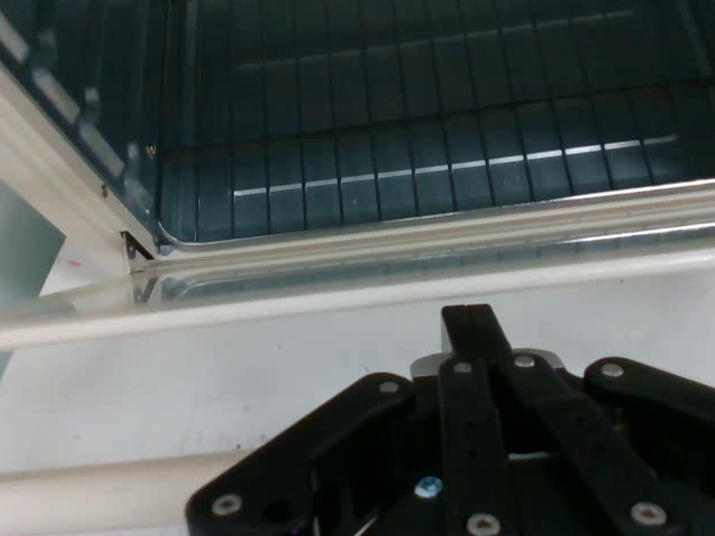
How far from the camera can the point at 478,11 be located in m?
0.484

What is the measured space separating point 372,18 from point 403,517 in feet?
1.454

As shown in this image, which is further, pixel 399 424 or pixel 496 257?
pixel 496 257

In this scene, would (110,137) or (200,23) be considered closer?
(110,137)

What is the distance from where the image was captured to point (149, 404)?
410 mm

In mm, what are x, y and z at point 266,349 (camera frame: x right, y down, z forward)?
(-55, 50, 418)

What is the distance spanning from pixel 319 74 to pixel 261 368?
20.7 centimetres

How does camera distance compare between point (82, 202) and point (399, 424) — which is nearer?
point (399, 424)

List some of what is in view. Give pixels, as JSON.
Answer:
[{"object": "wire rack", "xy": [428, 141]}, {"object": "pale bar", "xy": [97, 495]}]

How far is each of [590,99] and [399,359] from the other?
8.16 inches

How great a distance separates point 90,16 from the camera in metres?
0.374

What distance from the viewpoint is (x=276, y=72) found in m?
0.482

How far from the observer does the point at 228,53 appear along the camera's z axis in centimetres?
49.4

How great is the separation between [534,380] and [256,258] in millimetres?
306

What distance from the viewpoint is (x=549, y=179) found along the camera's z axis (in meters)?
0.421

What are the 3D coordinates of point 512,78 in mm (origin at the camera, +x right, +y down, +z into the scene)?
(102, -125, 457)

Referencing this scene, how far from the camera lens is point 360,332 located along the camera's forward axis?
1.363ft

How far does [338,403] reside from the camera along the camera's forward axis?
0.136 metres
